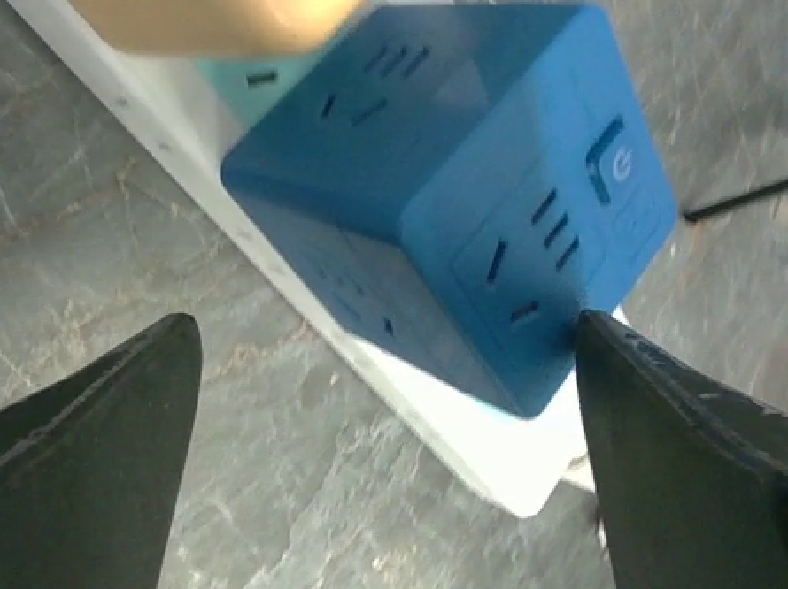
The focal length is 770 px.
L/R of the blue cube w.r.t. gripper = right
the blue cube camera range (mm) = 119
